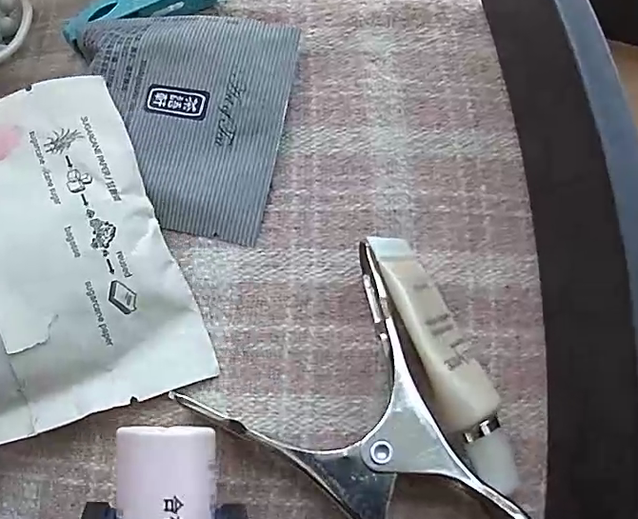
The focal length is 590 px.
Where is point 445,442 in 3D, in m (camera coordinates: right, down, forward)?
(0.031, 0.041, 0.130)

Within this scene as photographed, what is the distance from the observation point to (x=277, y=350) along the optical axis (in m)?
0.145

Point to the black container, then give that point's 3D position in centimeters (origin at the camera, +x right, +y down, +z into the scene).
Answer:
[582, 133], at (6.0, -2.9, 12.0)

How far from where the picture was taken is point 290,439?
5.42 inches

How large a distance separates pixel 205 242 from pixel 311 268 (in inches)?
1.17

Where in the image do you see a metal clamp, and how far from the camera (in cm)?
(439, 438), 13.0 cm

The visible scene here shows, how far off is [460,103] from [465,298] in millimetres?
60

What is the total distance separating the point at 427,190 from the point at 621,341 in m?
0.071

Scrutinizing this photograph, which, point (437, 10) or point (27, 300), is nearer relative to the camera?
point (27, 300)

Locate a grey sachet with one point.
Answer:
(210, 114)

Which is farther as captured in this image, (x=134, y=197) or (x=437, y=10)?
(x=437, y=10)

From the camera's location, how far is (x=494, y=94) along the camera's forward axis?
6.69 inches

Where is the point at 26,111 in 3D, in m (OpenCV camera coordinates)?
(-0.082, -0.046, 0.153)

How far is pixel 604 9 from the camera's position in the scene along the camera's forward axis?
165 mm

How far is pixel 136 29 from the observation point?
17.5cm

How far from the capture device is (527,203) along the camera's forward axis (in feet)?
0.516

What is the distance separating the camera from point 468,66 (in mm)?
174

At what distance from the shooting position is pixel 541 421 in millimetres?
138

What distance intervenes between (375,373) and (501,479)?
4.1 centimetres

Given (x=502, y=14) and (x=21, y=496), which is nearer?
(x=21, y=496)
